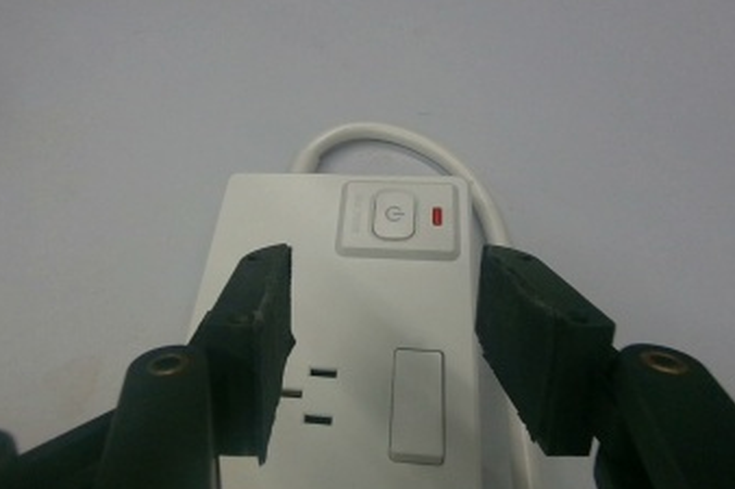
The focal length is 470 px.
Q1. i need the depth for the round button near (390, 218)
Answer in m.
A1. Maybe 0.153 metres.

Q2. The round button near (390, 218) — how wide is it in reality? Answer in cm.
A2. It measures about 1.3 centimetres.

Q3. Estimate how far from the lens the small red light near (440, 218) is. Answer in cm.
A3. 15.1 centimetres or so.

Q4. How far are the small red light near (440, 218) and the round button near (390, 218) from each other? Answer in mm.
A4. Estimated: 16 millimetres.

